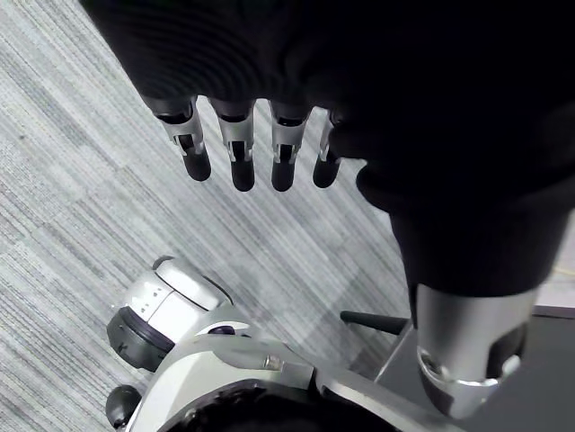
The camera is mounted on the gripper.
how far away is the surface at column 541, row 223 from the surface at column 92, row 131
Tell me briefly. approx 68.8 cm
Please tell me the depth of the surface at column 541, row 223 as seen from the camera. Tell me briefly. Estimated at 4.8 cm.
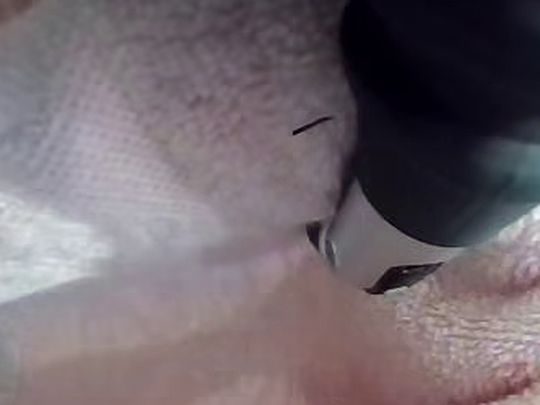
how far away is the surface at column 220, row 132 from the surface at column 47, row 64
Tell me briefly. approx 3.5 cm
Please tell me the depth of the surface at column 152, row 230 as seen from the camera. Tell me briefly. Estimated at 11.8 cm.
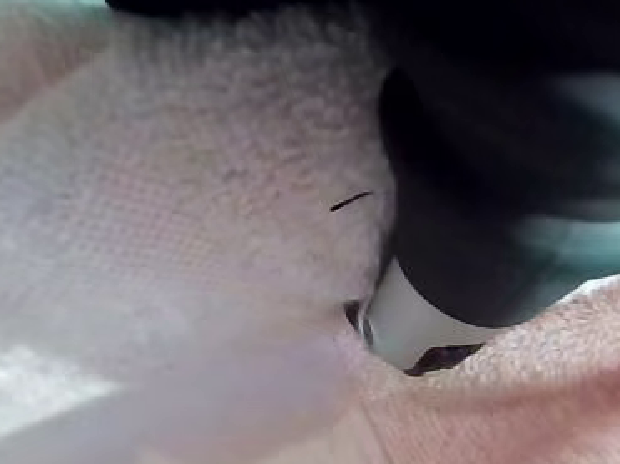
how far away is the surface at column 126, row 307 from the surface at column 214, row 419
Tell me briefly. approx 4.4 cm
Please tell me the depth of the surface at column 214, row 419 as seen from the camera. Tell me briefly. Estimated at 15.6 cm.
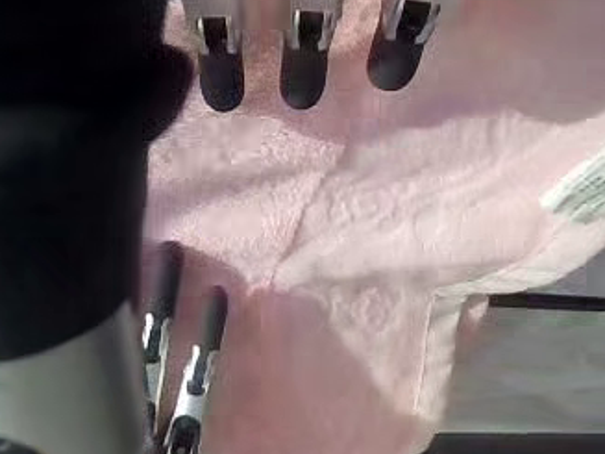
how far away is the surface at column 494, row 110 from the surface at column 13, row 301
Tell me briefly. approx 19.7 cm
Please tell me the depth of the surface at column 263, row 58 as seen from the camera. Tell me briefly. Estimated at 18.2 cm.
